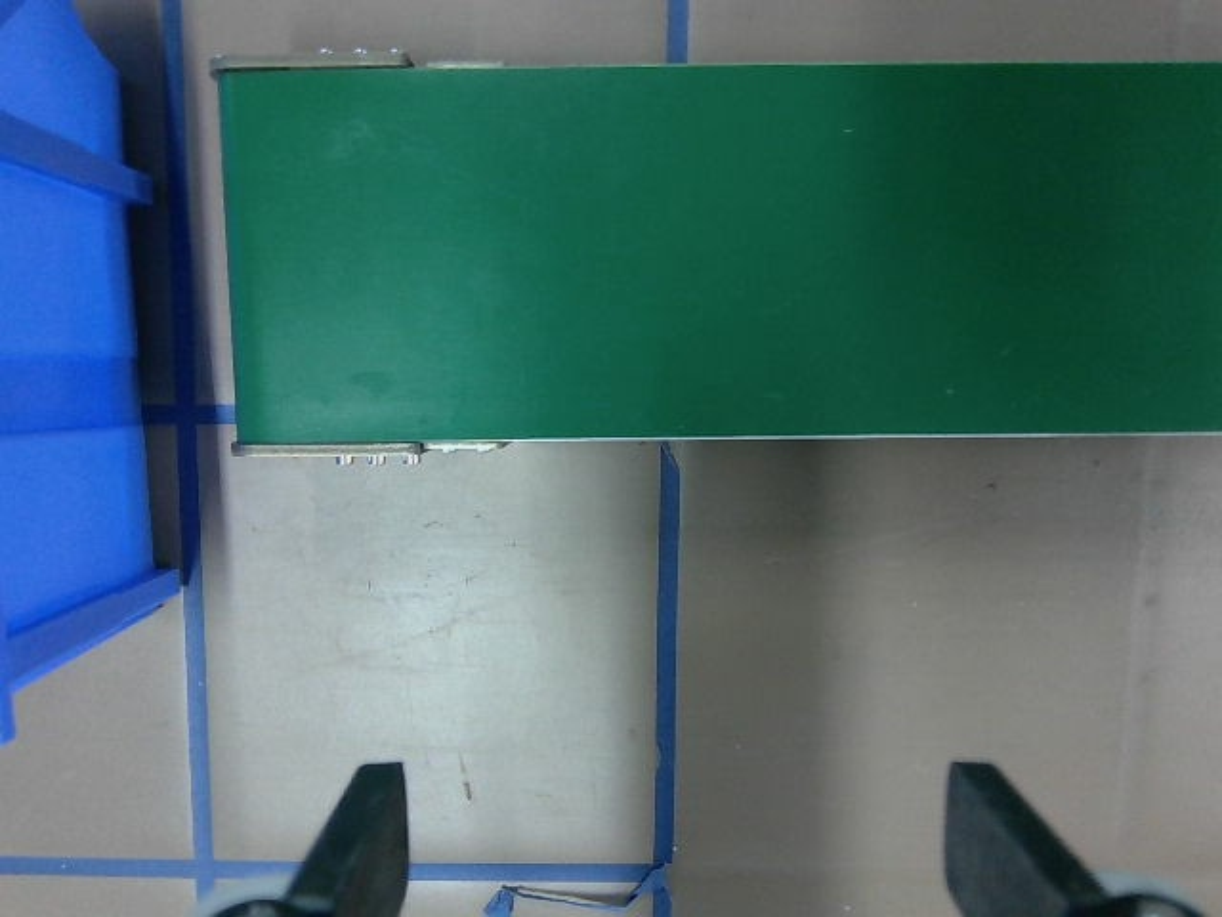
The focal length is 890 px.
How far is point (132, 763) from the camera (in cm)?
45.8
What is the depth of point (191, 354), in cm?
43.6
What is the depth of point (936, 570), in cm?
44.9
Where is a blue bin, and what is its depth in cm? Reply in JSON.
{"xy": [79, 577], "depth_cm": 37.8}
